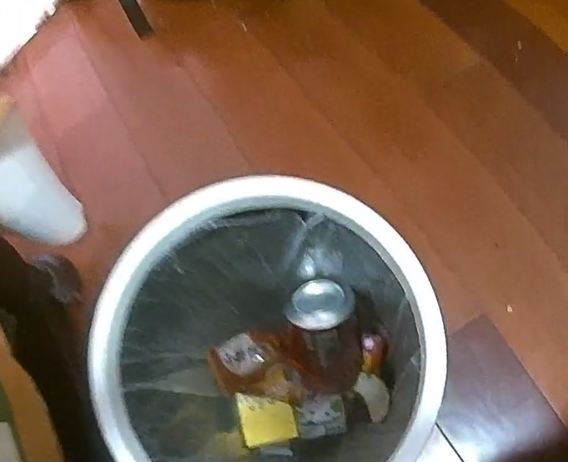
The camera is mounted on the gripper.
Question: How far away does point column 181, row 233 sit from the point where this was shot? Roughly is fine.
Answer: 0.38 m

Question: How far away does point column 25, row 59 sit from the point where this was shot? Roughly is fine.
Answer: 0.93 m

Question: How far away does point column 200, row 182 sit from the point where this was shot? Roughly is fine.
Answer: 0.71 m

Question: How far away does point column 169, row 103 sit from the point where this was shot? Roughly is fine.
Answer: 0.77 m

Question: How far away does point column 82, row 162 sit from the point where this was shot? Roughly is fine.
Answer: 0.78 m

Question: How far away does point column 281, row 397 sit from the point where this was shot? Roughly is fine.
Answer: 0.49 m

